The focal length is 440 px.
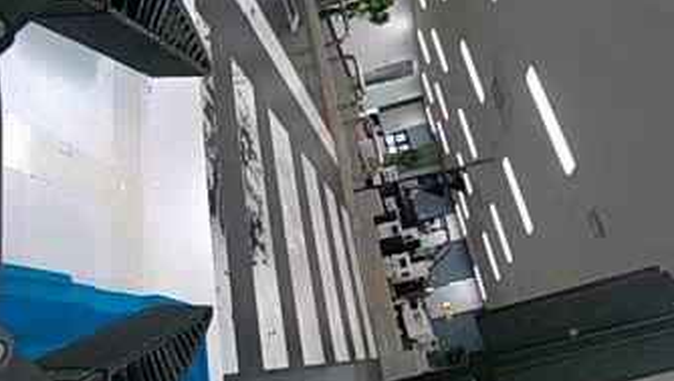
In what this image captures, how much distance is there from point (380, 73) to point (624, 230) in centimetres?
513.6

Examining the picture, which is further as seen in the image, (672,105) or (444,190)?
(444,190)

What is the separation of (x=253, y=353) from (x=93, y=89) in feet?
7.293

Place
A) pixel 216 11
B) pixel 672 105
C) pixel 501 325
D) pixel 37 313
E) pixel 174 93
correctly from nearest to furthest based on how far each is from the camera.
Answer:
pixel 37 313
pixel 174 93
pixel 501 325
pixel 672 105
pixel 216 11

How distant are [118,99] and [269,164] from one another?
3080mm

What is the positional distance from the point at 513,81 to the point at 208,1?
12.606 feet

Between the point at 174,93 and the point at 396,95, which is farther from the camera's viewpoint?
the point at 396,95

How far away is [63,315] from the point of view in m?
0.320

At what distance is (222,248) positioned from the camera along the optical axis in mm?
2422

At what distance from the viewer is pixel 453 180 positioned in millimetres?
7040

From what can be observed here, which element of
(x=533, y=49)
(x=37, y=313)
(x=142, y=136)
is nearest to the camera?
(x=37, y=313)

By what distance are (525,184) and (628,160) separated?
298.4 cm

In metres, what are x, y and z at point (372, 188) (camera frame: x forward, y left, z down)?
(7.411, -0.612, -0.034)

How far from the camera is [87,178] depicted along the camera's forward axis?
44.8 cm

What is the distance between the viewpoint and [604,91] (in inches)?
128.45

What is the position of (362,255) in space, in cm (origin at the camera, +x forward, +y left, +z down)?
(729.9, -43.5, 107.4)

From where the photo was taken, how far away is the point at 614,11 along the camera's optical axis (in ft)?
9.352

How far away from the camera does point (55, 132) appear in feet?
1.397

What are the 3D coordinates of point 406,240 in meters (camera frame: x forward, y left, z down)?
(8.571, -1.385, 0.993)

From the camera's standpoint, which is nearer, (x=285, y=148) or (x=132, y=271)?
(x=132, y=271)

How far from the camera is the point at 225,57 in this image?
3.257 meters

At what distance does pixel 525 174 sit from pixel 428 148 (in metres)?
2.067

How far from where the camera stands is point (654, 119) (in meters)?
2.706
